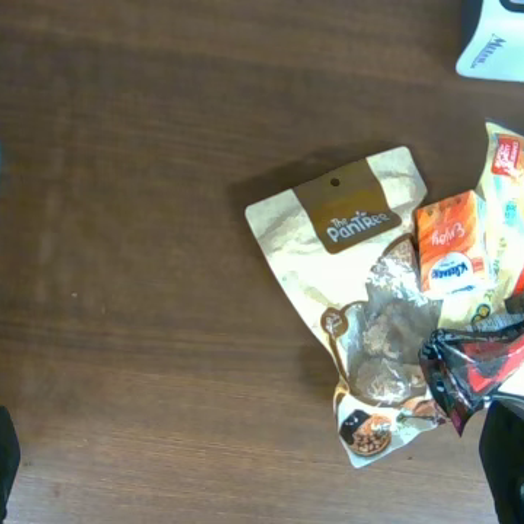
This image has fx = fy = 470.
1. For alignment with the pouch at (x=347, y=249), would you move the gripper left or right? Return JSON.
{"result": "right"}
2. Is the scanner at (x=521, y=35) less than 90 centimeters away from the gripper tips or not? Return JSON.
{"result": true}
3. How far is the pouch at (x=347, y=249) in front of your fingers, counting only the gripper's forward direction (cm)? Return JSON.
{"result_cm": 26.1}
